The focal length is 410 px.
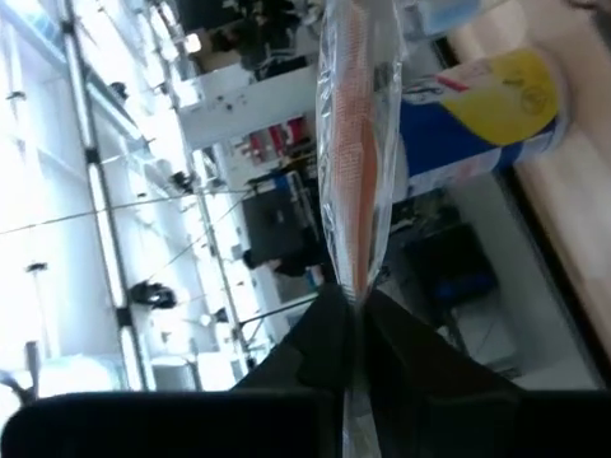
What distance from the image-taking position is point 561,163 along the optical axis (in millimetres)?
385

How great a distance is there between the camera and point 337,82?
10.6 centimetres

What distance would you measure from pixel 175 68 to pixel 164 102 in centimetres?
49.2

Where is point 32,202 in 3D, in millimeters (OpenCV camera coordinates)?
(-1611, -154, 2448)

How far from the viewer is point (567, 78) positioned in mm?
350

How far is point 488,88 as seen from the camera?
1.229 feet

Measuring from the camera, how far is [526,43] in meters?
0.385

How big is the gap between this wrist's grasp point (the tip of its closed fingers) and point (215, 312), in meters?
3.723

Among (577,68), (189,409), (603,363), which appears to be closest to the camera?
(189,409)

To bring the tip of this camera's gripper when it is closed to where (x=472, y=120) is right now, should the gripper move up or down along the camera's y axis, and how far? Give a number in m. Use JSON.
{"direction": "up", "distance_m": 0.118}

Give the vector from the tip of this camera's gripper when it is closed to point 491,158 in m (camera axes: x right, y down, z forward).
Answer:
(0.163, -0.087, 0.274)

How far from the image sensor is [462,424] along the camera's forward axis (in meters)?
0.047

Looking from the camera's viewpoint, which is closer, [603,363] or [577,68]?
[577,68]

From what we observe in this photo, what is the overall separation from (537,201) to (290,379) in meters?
0.454

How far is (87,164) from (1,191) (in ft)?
2.714

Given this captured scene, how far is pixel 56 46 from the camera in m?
3.382

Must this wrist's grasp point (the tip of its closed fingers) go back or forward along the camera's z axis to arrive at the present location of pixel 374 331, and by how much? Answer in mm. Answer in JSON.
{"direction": "back", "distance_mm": 27}

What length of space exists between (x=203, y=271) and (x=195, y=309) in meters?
0.363

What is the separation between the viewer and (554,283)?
17.63 inches

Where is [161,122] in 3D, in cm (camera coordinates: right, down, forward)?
(-150.4, -110.7, 432.7)

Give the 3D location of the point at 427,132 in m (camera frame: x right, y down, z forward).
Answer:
(0.108, -0.085, 0.363)

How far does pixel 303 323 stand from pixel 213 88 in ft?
15.807

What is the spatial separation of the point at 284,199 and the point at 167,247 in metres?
1.955

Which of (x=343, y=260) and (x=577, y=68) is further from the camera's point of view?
(x=577, y=68)

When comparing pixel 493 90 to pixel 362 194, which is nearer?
pixel 362 194

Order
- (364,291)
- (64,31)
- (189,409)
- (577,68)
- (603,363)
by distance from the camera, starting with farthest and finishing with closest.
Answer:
(64,31) → (603,363) → (577,68) → (364,291) → (189,409)

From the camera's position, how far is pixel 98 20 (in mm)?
3996
